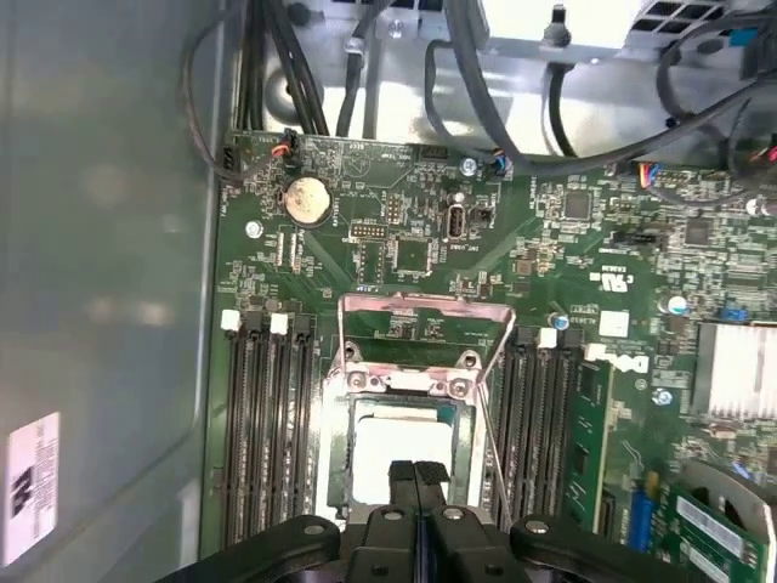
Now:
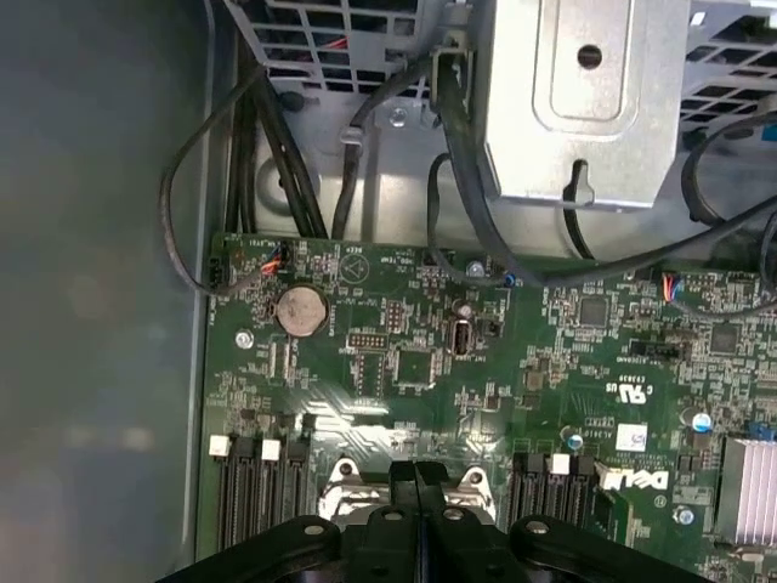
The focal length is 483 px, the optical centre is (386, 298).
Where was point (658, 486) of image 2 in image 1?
[639, 370]
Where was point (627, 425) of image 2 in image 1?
[609, 312]
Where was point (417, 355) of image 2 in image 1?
[414, 244]
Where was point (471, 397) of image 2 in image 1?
[465, 285]
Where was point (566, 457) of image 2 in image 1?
[553, 331]
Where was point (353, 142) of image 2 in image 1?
[356, 51]
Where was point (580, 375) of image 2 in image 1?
[566, 265]
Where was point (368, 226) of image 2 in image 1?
[369, 131]
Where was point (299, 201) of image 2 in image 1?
[305, 104]
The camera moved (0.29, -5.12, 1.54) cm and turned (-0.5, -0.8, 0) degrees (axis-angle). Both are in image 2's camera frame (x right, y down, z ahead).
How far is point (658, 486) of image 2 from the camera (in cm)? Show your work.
Same point in image 1: (639, 370)
Lens distortion: small
With the camera's turn undone = (639, 370) rotated by (0.5, 0.8, 0) degrees = (647, 366)
Parallax in y = 366 - 486 = -120 px
Pixels from centre = 366 - 298 = 68 px
Depth = (focal length * move down - pixels from centre * move ahead) / parallax = (483 * (-5.12) - 68 * 1.54) / (-120) = (-2472.96 - 104.72) / (-120) = -2577.68 / (-120) = 21.5 cm
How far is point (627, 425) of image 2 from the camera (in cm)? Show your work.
Same point in image 1: (609, 312)
Lens distortion: small
With the camera's turn undone = (609, 312) rotated by (0.5, 0.8, 0) degrees = (617, 308)
Parallax in y = 308 - 425 = -117 px
Pixels from centre = 308 - 298 = 10 px
Depth = (focal length * move down - pixels from centre * move ahead) / parallax = (483 * (-5.12) - 10 * 1.54) / (-117) = (-2472.96 - 15.4) / (-117) = -2488.36 / (-117) = 21.3 cm
